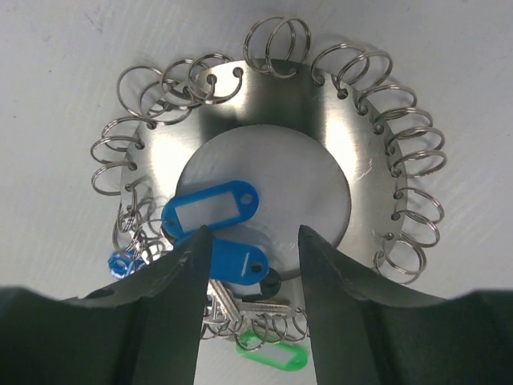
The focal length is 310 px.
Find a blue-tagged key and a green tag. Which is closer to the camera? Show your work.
Blue-tagged key: pixel (225, 204), depth ≈ 15.2 cm
Green tag: pixel (285, 357), depth ≈ 19.8 cm
Comparison: 15.2 < 19.8
Answer: blue-tagged key
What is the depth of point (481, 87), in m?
0.128
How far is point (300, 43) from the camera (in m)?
0.126
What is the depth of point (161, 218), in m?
0.159
